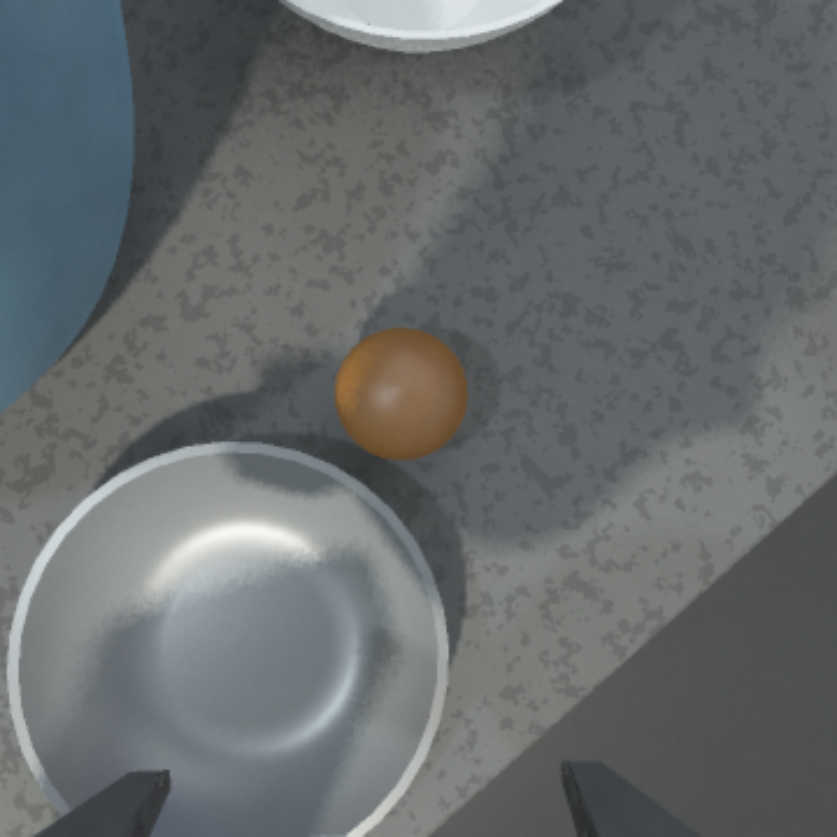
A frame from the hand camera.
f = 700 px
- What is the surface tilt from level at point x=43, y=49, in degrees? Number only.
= 86
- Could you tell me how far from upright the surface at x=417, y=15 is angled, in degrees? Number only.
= 90
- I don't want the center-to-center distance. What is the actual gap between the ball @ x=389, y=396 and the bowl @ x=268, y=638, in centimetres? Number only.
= 0.9
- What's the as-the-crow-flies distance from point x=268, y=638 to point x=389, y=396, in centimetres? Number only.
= 8.9
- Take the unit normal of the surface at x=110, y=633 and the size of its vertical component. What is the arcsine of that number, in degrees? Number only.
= 59
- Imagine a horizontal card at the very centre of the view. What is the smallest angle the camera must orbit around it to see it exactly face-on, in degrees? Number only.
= 5
